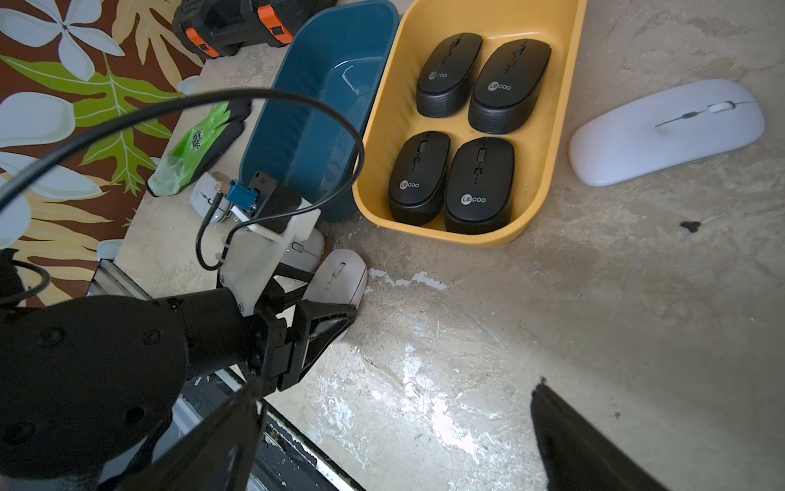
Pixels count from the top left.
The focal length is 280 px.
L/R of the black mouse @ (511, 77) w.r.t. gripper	right
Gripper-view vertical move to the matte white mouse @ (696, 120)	up
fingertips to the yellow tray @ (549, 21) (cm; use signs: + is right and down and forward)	(14.9, -14.8, 26.2)
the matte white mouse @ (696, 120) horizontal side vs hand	right
